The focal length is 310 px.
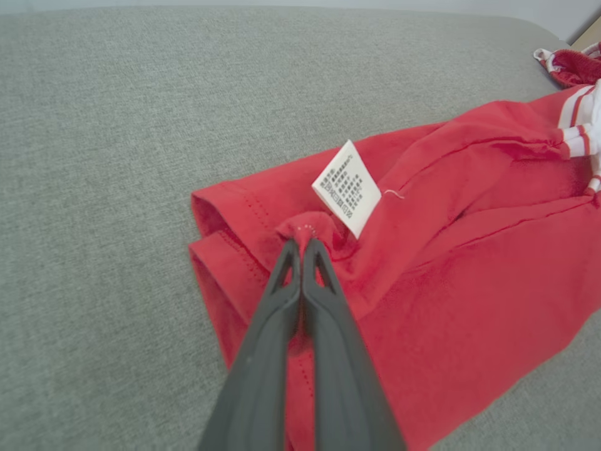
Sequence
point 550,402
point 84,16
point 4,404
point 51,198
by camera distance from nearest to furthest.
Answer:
point 4,404, point 51,198, point 550,402, point 84,16

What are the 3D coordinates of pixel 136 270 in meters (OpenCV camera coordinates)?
(-0.066, 0.018, 0.122)

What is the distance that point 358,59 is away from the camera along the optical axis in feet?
0.795

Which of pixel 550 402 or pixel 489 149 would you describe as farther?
pixel 489 149

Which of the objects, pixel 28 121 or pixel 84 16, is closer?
pixel 28 121

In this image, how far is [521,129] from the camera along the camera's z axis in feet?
0.701

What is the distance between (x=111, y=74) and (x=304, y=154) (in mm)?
116

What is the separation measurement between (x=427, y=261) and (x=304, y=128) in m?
0.103

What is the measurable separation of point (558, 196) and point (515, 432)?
173 millimetres

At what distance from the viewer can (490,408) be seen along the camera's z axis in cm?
13.9

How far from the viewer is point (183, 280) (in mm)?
125

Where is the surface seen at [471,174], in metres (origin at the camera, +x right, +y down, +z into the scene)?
(0.105, -0.031, 0.188)

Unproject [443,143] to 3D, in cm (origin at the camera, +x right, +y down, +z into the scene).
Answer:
(8.6, -4.9, 18.4)

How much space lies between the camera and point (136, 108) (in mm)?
161

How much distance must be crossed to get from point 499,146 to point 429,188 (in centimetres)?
8.1

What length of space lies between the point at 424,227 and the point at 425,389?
0.242 feet

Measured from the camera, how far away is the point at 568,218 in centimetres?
20.3

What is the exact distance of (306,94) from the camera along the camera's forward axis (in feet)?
0.660

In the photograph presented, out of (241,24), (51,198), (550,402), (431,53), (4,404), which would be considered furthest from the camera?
(431,53)

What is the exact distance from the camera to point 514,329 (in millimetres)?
151

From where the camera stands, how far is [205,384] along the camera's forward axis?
110mm

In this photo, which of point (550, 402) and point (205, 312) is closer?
point (205, 312)

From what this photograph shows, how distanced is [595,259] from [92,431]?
284 millimetres
